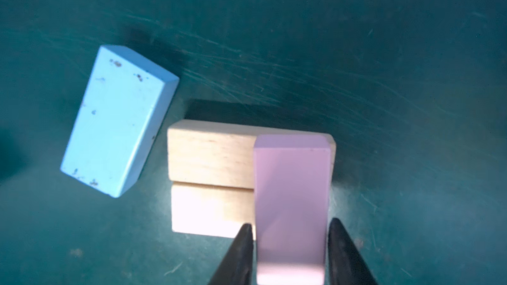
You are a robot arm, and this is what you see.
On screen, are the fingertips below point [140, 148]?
yes

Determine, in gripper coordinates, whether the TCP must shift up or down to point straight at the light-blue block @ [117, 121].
up

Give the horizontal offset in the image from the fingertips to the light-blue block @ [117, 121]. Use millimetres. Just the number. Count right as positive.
-73

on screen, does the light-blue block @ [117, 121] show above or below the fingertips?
above

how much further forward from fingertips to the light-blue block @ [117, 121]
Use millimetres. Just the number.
22

